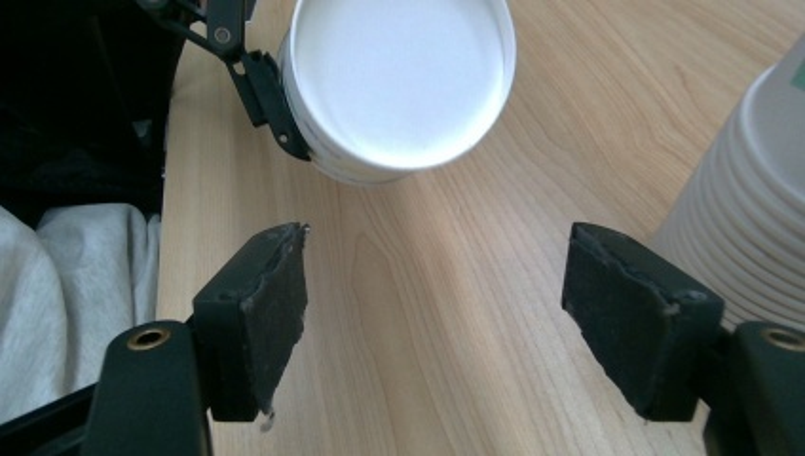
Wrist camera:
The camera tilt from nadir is 34 deg.
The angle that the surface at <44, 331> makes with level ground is 22 deg.
